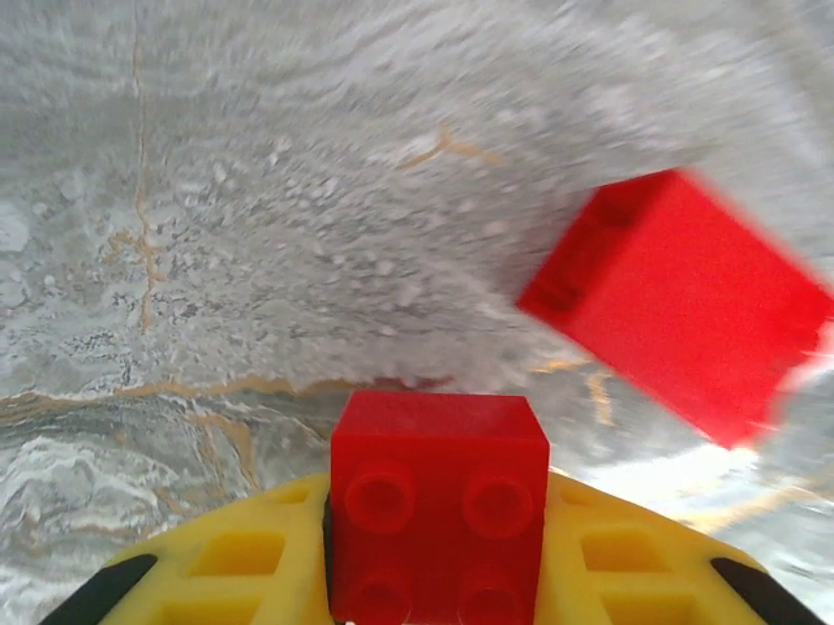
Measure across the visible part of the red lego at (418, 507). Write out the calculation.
True span ≈ 3.1 cm
Endpoints: (332, 507), (544, 507)
Apparent span = 544 − 332 = 212 px
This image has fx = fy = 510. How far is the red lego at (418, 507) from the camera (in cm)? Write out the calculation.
Distance = focal length × true span ÷ apparent span = 510 × 3.1 ÷ 212 = 7.5 cm
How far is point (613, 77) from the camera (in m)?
0.105
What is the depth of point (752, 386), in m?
0.083
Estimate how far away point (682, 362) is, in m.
0.082
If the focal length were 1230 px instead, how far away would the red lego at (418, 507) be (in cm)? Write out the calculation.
Distance = focal length × true span ÷ apparent span = 1230 × 3.1 ÷ 212 = 18.0 cm
